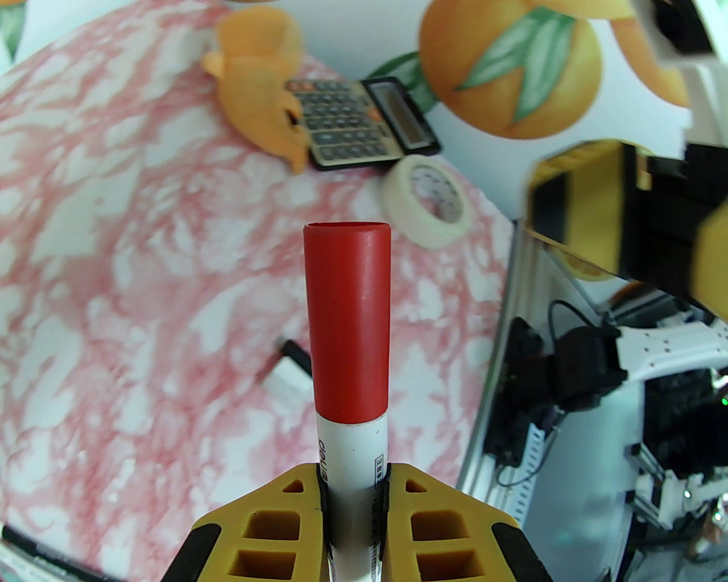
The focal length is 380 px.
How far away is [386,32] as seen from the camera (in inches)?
18.01

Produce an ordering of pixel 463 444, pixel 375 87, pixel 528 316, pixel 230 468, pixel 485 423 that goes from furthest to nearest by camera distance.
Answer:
pixel 528 316 → pixel 375 87 → pixel 485 423 → pixel 463 444 → pixel 230 468

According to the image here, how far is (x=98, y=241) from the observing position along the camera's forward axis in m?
0.256

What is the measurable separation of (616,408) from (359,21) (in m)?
0.827

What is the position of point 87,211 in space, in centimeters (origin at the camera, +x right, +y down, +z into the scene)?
(-22.4, -6.8, 25.7)

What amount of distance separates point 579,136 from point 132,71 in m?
0.605

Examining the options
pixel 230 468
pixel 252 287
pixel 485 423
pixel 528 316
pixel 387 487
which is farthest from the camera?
pixel 528 316

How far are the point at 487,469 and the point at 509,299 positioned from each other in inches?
9.30

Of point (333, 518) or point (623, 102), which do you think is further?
point (623, 102)

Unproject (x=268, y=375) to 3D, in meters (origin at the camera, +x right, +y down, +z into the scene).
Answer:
(-0.067, 0.065, 0.292)

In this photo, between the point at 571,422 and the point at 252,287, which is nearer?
the point at 252,287

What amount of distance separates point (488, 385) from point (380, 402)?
0.392 meters

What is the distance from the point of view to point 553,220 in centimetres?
12.2

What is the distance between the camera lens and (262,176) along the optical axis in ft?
1.188

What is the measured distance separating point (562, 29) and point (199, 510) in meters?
0.650

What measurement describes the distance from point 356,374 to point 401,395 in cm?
30.2

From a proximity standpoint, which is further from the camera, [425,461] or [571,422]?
[571,422]

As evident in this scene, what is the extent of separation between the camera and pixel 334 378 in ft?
0.228

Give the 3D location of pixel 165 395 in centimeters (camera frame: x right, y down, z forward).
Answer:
(-13.8, 7.5, 24.8)

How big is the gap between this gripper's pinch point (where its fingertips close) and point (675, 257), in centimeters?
16.0

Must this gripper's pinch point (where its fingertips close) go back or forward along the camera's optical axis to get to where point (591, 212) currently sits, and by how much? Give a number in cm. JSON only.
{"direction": "forward", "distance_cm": 3.3}

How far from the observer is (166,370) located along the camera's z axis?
0.256 meters

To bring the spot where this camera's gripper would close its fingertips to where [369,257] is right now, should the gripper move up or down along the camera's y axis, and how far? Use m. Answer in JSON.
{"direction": "up", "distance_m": 0.052}

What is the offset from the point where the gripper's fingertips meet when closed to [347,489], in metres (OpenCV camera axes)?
(0.004, -0.003, -0.017)

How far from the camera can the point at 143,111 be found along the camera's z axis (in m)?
0.314

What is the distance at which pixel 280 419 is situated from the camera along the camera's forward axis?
289 mm

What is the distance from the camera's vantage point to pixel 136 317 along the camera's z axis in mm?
256
